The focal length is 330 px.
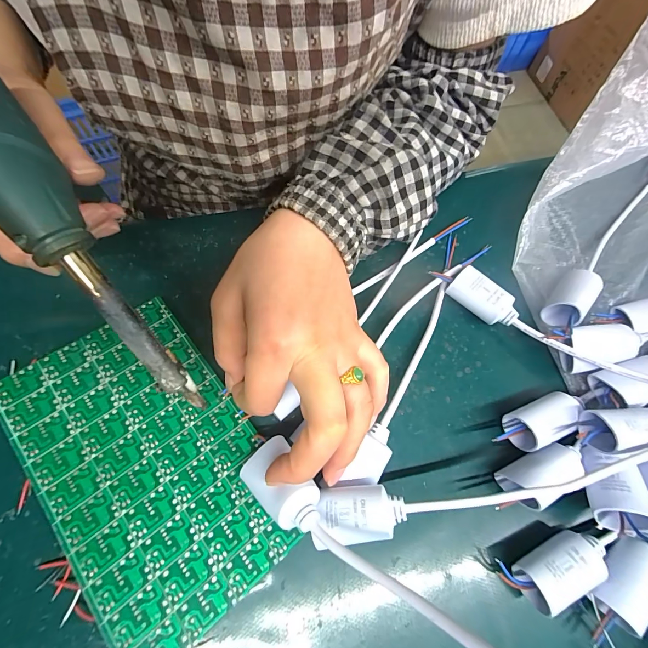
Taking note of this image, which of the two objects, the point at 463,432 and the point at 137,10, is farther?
the point at 463,432

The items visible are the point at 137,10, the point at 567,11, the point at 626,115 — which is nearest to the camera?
the point at 137,10

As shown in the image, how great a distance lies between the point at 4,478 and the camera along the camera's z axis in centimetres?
21.0

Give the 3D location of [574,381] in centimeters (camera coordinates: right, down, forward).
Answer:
(18.2, 4.2, 24.1)

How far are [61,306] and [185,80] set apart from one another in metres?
0.188

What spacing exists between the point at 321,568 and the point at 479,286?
21.4cm

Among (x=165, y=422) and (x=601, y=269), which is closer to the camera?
(x=165, y=422)

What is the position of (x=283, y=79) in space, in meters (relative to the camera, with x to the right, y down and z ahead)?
(-0.022, -0.130, 0.176)

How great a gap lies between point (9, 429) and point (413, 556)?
0.834 ft

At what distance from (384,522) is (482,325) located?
162mm

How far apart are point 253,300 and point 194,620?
16.8cm

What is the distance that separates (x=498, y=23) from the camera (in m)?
0.215

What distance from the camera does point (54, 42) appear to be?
0.164m

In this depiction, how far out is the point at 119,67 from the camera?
172mm

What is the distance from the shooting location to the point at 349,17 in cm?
16.0

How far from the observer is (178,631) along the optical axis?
16.9 cm

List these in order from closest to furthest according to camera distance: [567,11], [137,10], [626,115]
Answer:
[137,10] → [567,11] → [626,115]

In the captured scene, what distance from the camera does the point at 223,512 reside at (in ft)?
0.637

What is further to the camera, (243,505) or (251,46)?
(243,505)

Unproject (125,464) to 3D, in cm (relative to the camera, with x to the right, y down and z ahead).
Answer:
(-11.9, 8.4, 19.9)

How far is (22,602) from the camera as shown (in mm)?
187

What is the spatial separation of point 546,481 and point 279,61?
27.3cm

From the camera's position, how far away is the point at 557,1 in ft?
0.655
